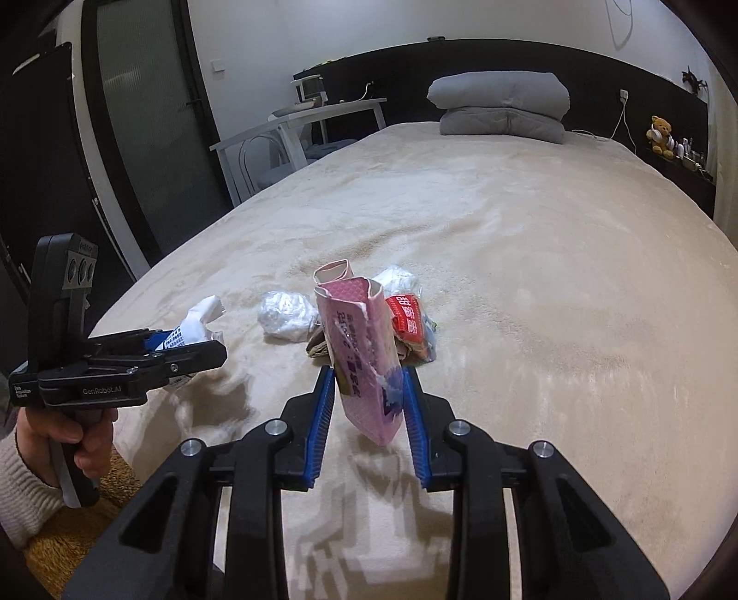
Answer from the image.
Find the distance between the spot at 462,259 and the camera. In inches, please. 12.4 in
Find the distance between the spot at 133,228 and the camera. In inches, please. 40.0 in
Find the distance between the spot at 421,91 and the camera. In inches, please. 55.3 in
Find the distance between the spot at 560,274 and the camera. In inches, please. 10.3 in
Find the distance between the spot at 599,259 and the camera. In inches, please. 10.5 in
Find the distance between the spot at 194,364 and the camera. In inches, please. 6.1 in
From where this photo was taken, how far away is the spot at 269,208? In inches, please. 24.7 in
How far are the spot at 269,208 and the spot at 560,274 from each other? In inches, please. 24.2 in
